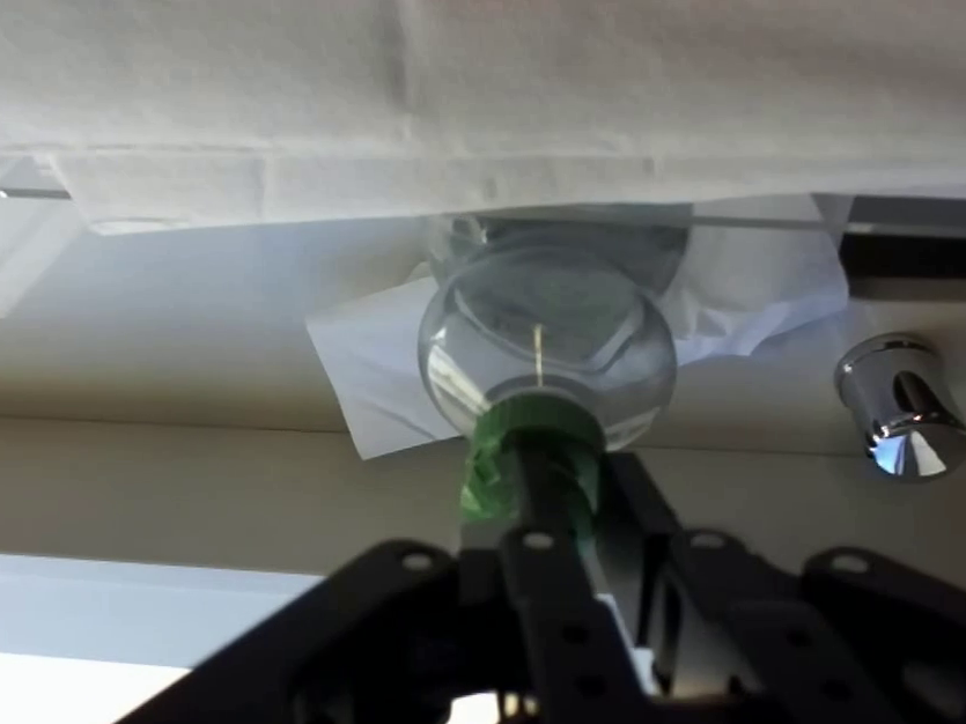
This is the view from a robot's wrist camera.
> Towing the soap bottle @ x=545, y=337 and the short chrome fitting away from the lens together, is the short chrome fitting the trailing one?
No
> Does moving the soap bottle @ x=545, y=337 a short way to the left in the image take it farther from the short chrome fitting?
Yes
> A helper must lay a rope straight from the camera to one object. Which requires the shortest rope, the short chrome fitting or the green cap @ x=533, y=415?
The green cap
> If you removed whichever of the short chrome fitting or the green cap @ x=533, y=415 is further right in the image, which would remain?
The green cap
